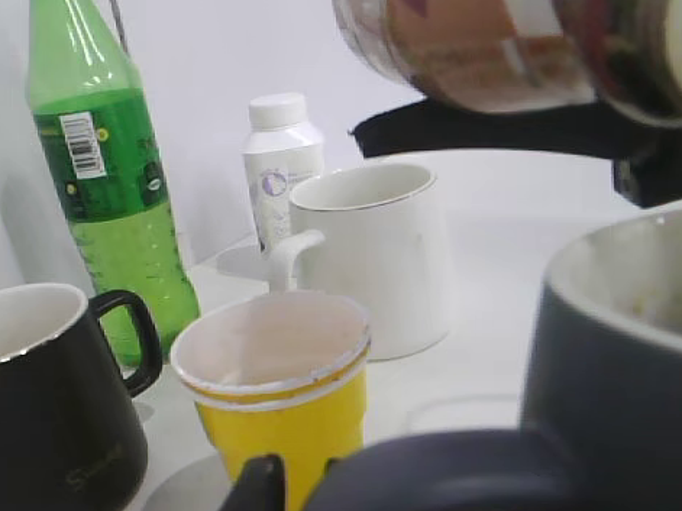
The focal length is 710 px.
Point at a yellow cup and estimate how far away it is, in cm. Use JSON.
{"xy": [274, 385], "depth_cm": 23.0}
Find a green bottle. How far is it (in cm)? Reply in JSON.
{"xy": [103, 170], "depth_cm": 38.3}
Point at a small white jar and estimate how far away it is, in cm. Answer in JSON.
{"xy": [283, 154], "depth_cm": 49.5}
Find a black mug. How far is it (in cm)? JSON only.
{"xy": [18, 413], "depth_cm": 27.4}
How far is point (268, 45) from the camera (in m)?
0.631
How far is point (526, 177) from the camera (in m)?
0.636
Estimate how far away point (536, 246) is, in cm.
49.8
